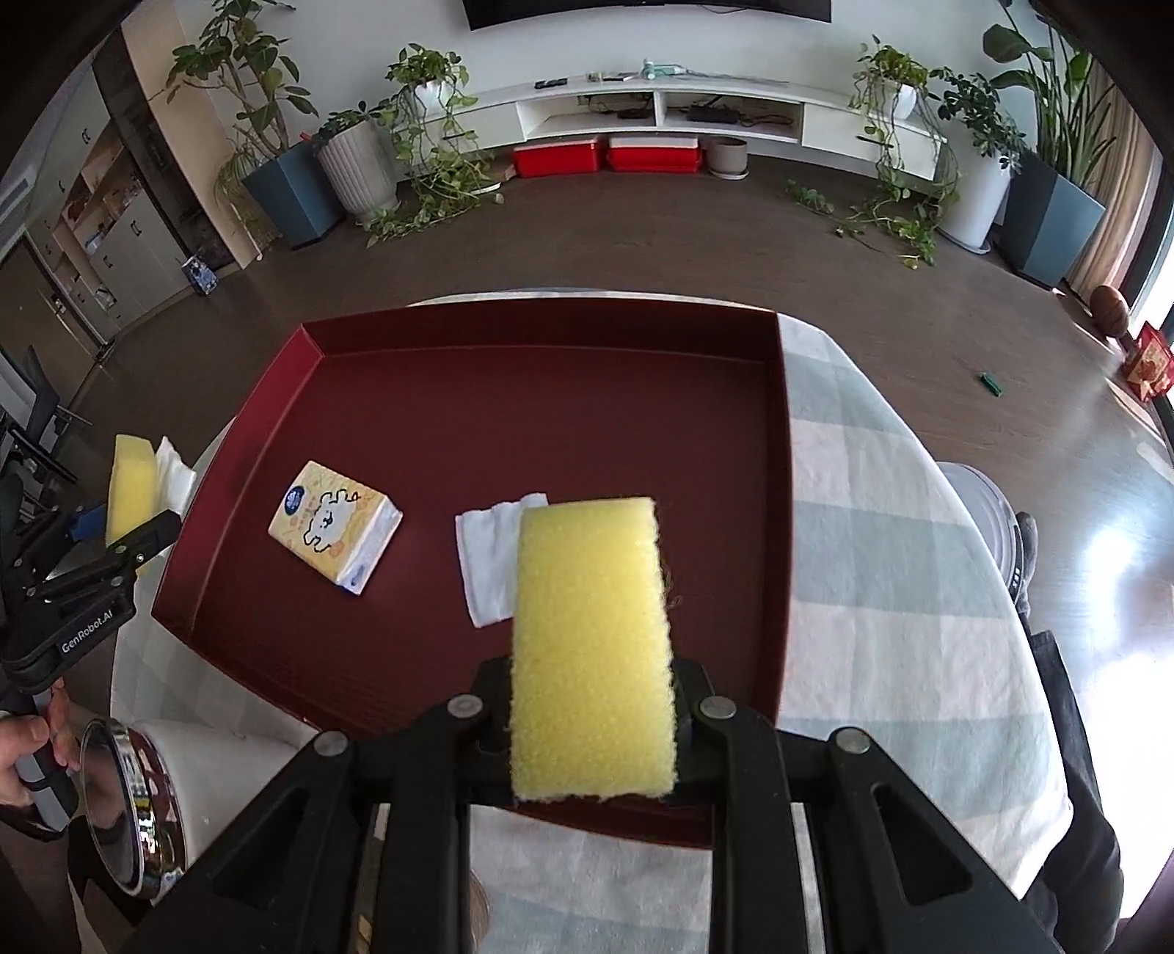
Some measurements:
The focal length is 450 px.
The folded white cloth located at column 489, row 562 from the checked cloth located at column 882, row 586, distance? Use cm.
approx. 19.1 centimeters

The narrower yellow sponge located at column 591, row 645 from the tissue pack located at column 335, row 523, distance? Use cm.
approx. 18.8 centimeters

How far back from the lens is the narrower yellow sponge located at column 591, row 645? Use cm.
approx. 7.5 centimeters

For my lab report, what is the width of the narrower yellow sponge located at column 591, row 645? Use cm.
approx. 2.9 centimeters

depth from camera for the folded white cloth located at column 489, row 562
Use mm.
approx. 209 millimeters

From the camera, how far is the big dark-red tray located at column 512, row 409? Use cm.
approx. 25.7 centimeters

